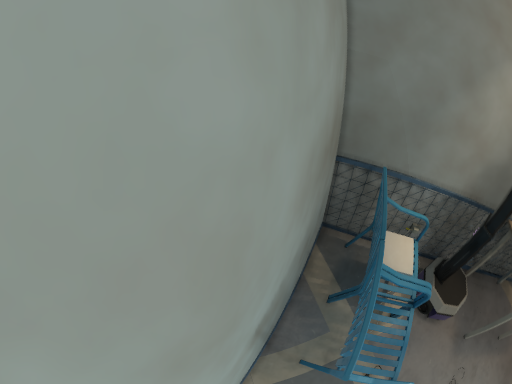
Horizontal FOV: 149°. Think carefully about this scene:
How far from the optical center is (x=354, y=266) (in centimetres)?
138.4

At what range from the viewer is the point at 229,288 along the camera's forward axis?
0.771 feet

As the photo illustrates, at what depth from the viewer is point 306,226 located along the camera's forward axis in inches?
29.21

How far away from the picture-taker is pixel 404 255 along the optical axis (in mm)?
918

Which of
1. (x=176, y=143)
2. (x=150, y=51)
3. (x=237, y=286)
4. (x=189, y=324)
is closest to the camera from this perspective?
(x=150, y=51)

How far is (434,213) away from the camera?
102.7 centimetres

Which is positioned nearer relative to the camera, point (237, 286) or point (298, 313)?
point (237, 286)

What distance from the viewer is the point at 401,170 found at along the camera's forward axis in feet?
3.36

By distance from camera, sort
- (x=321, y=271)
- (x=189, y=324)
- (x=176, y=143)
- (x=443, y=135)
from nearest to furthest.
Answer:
(x=176, y=143) → (x=189, y=324) → (x=443, y=135) → (x=321, y=271)

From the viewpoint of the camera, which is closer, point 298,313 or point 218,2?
point 218,2

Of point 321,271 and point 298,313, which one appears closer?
point 298,313

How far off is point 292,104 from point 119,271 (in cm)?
27.2

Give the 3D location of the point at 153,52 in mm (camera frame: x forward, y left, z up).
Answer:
(70, 51, 69)

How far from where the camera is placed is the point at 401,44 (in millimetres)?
580

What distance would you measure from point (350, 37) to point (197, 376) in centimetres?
135.5

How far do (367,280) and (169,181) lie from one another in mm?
1019

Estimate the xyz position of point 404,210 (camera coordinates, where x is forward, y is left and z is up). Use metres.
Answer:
(1.010, -0.964, -0.120)

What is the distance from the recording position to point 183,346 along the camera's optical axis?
0.539ft

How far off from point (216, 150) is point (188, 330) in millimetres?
190

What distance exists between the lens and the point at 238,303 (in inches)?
11.25

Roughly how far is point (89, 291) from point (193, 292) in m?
0.11

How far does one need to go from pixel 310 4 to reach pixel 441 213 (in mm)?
1585

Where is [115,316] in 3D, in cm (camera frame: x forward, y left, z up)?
(8.4, 9.0, -8.0)
